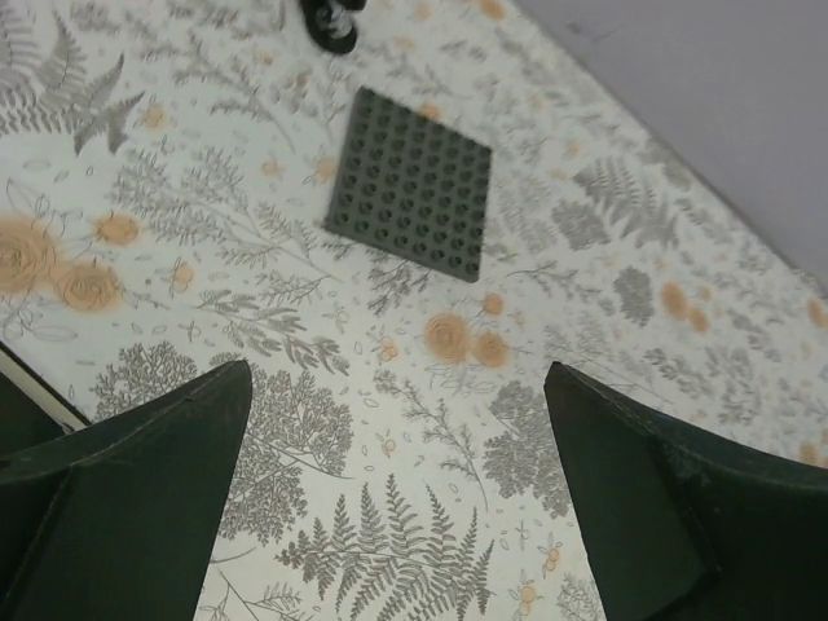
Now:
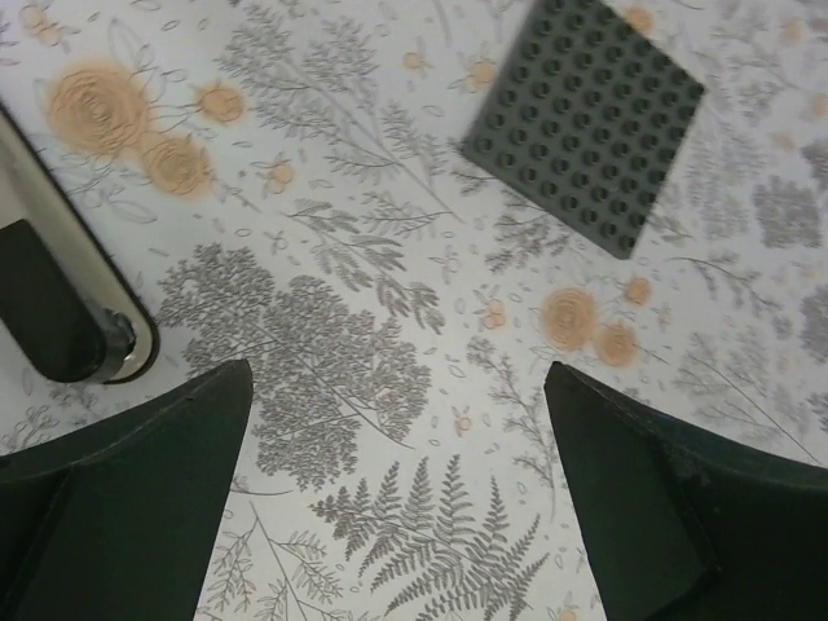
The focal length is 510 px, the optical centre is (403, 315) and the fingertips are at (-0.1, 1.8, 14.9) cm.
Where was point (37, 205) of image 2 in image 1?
out of view
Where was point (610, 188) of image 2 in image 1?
[446, 231]
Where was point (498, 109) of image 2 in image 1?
[345, 191]
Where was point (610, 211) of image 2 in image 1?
[452, 248]
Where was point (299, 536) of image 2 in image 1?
[272, 589]
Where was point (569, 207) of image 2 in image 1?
[421, 251]
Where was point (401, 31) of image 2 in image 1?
[255, 149]
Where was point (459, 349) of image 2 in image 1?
[368, 384]
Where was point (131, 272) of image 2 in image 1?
[62, 386]
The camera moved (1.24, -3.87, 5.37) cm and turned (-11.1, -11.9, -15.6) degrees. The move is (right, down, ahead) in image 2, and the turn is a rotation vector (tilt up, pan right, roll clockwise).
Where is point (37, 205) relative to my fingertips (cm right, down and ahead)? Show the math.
Match in image 1: out of view, so can't triangulate
Depth ≈ 23.1 cm
Right of the camera ≈ -16.9 cm
Down from the camera ≈ -5.1 cm
Offset = (right, down, depth) - fingertips = (-16.9, -5.1, 23.1) - (-0.1, 1.8, 14.9) = (-16.8, -6.9, 8.2) cm
Would the fingertips close on that exact spot? no
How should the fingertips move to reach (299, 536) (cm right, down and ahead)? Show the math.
Match in image 1: (272, 589)
Lens distortion: small
With the camera's turn undone = (272, 589) rotated by (11.1, 11.9, 15.6) degrees = (337, 439)
Shift in y = 439 - 536 = -97 px
Pixels from centre = 439 - 315 = 124 px
Depth = (focal length × move down - pixels from centre × move ahead) / shift = (510 × (-3.87) - 124 × 5.37) / (-97) = (-1973.7 - 665.88) / (-97) = -2639.58 / (-97) = 27.2 cm
Right of the camera = (x - centre x) × depth / focal length = (299 - 403) × 27.2 / 510 = -5.5 cm
Down from the camera = (y - centre y) × depth / focal length = (536 - 315) × 27.2 / 510 = 11.8 cm
Offset = (right, down, depth) - fingertips = (-5.5, 11.8, 27.2) - (-0.1, 1.8, 14.9) = (-5.4, 10.0, 12.3) cm
Would the fingertips close on that exact spot? no
